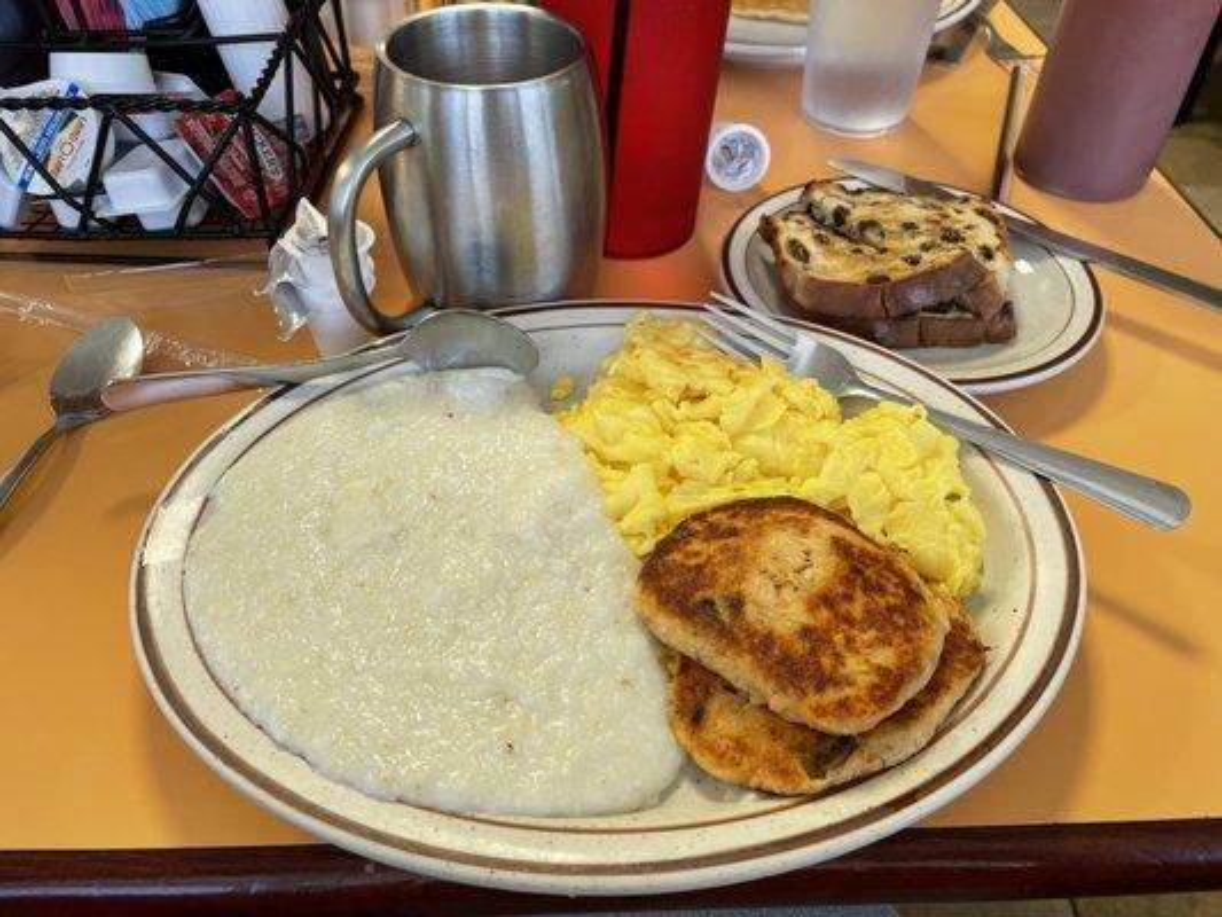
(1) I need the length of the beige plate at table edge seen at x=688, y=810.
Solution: 0.258 m.
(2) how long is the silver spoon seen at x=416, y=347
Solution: 0.157 m.
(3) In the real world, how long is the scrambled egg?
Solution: 0.147 m.
